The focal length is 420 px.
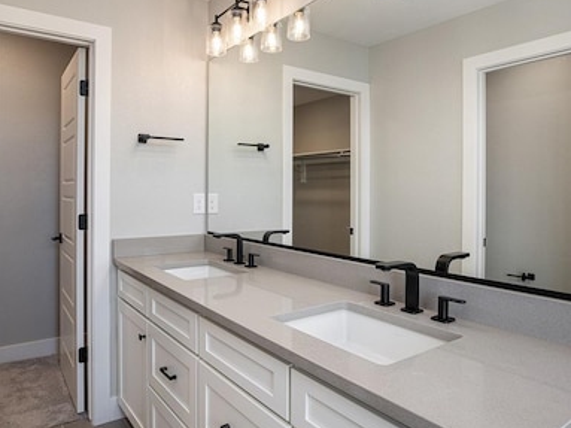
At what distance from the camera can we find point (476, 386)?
2.77 ft

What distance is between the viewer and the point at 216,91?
8.15ft

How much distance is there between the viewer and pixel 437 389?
83 cm

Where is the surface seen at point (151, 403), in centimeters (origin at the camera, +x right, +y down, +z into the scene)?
(-59, 82, 181)

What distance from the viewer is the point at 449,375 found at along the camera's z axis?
897mm

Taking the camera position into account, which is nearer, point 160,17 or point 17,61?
point 160,17

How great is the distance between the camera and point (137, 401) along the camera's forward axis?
78.1 inches

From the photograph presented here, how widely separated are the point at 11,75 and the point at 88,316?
6.42 ft

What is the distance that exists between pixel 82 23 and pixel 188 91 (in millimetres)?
653

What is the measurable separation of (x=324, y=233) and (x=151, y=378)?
98cm

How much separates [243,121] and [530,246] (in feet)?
5.21

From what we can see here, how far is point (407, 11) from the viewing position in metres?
1.48

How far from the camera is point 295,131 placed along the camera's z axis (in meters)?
2.01

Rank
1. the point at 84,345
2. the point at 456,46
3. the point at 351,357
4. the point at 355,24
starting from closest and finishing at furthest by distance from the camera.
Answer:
the point at 351,357, the point at 456,46, the point at 355,24, the point at 84,345

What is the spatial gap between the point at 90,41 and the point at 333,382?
2115 millimetres

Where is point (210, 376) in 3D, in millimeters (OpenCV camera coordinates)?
(-244, 520, 1350)

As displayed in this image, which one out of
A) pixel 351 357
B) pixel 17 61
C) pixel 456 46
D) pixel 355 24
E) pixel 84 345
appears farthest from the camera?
pixel 17 61

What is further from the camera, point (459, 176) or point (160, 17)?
point (160, 17)

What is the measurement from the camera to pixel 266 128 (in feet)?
7.29

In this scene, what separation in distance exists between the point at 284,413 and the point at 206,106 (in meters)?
1.95

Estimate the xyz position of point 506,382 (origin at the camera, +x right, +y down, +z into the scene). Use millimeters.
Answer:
(433, 332, 869)

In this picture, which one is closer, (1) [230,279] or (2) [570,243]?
(2) [570,243]

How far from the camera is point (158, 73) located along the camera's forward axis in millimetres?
2361
